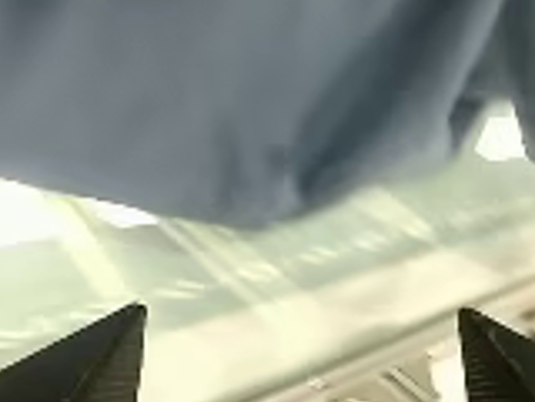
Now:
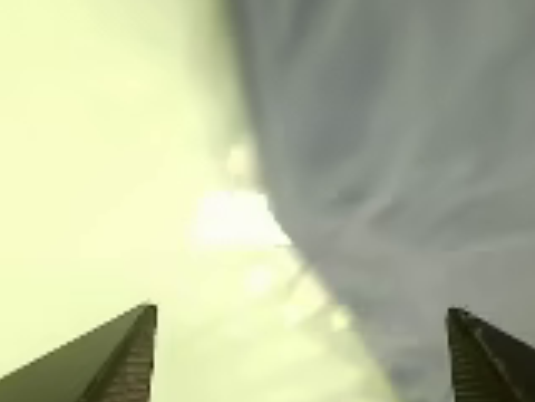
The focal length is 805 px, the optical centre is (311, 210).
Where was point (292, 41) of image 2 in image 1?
out of view
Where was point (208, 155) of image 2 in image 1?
out of view
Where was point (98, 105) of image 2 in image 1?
out of view
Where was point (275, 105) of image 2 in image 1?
out of view
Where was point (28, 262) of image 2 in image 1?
out of view
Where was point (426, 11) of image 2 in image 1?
out of view
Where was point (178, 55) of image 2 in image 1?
out of view
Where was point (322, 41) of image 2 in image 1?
out of view
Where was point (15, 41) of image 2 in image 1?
out of view
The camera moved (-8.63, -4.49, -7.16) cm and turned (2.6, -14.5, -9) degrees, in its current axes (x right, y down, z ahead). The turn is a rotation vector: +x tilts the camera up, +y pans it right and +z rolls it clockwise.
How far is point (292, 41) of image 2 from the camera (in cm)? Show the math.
In image 1: out of view, so can't triangulate
Estimated depth ≈ 20.5 cm
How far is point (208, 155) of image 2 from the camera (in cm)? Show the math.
In image 1: out of view, so can't triangulate
Estimated depth ≈ 21.3 cm
